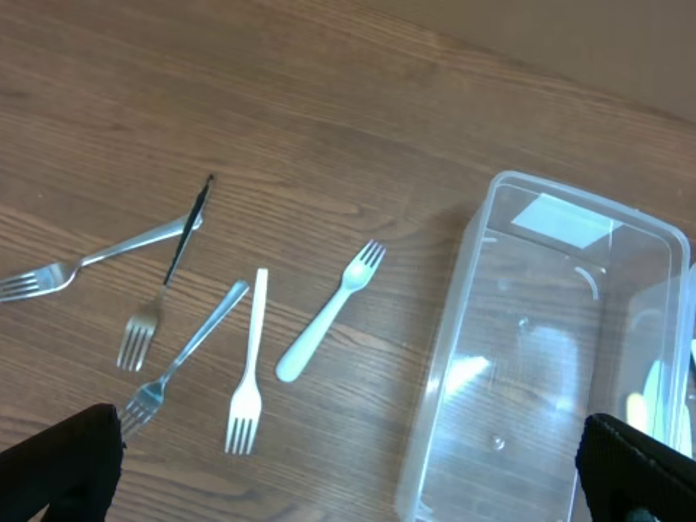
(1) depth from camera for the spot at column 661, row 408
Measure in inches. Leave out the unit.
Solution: 14.7
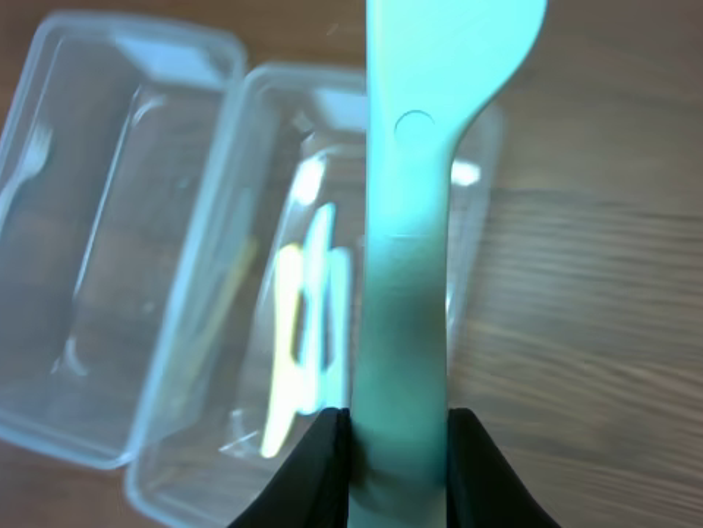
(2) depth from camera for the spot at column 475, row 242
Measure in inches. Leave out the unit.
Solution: 15.0
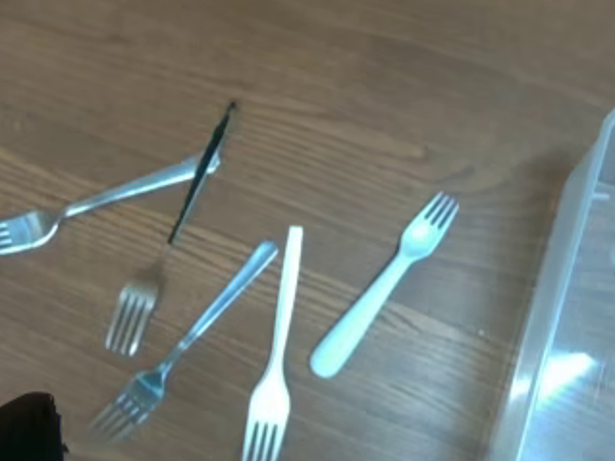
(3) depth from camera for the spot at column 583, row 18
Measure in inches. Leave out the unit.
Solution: 20.2
